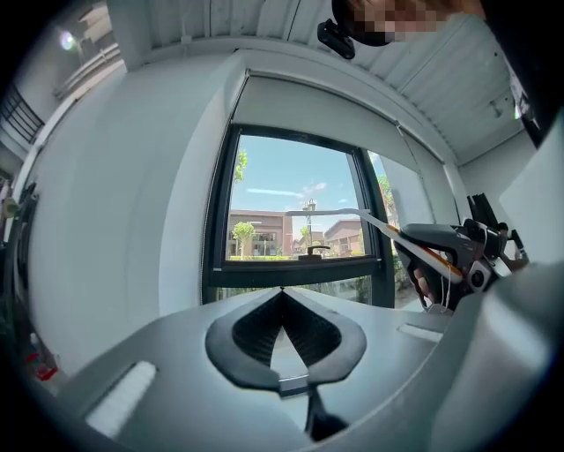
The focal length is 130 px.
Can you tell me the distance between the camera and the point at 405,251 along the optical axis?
0.140 metres

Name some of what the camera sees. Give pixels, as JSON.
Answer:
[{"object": "squeegee", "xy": [352, 212]}]

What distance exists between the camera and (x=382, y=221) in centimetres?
64.7

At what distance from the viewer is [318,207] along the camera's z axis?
68.9cm
